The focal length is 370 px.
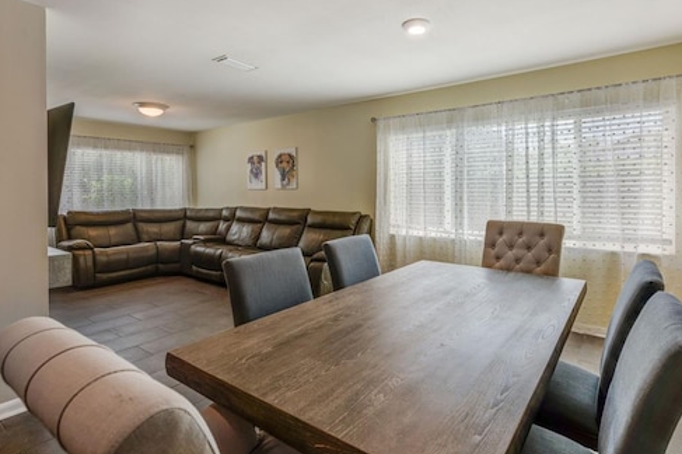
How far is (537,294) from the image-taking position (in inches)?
70.7

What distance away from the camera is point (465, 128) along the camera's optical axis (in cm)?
363

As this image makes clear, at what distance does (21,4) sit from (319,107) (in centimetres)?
324

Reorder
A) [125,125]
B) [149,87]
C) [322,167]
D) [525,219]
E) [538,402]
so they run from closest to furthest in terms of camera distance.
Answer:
[538,402] < [525,219] < [149,87] < [322,167] < [125,125]

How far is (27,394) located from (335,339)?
869 millimetres

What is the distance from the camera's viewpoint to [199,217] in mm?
6489

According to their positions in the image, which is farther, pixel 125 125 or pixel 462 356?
pixel 125 125

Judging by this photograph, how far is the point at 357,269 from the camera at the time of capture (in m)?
2.34

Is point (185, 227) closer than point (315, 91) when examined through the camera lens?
No

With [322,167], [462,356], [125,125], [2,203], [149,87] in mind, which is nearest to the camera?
[462,356]

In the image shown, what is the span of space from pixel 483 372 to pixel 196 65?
333 centimetres

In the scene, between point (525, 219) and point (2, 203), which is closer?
point (2, 203)

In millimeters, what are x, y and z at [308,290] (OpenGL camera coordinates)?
(-157, -324, -1972)

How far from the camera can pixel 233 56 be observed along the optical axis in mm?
3038

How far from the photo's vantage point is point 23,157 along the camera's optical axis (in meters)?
2.21

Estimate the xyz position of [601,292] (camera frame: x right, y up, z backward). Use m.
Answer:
(2.20, -0.54, -3.01)

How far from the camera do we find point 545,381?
1.04 metres

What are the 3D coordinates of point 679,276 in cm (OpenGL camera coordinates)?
(256, -37, -264)

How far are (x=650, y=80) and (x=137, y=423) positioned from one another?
3678 mm

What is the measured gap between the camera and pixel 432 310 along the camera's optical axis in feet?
5.30

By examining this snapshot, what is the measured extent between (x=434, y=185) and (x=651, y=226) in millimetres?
1899

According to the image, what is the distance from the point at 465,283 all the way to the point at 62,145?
8.48ft

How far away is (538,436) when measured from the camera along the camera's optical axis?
44.9 inches
